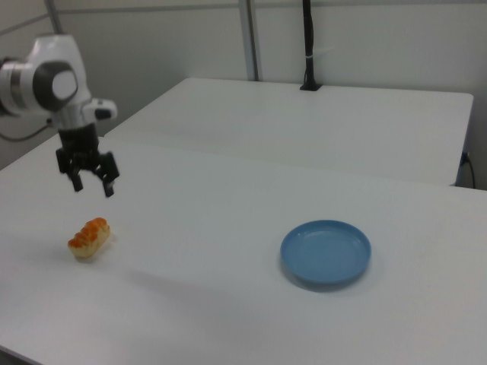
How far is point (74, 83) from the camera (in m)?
0.88
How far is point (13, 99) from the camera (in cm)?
81.6
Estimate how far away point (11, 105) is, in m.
0.82
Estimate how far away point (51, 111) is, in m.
0.84
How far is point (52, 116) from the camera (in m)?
0.93
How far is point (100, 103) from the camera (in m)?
0.96
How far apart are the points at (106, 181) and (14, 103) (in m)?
0.25
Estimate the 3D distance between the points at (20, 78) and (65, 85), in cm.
7.5
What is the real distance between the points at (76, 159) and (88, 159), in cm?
3.1
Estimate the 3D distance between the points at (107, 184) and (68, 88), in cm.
23.7
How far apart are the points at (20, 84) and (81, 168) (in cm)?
25.7
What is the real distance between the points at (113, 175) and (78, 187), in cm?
12.4
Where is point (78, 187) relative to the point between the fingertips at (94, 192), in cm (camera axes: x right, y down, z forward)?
-4.1, -1.0, 1.3
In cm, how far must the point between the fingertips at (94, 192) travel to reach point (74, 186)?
4.8
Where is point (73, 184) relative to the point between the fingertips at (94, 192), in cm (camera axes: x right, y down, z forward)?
-5.0, -1.7, 0.3
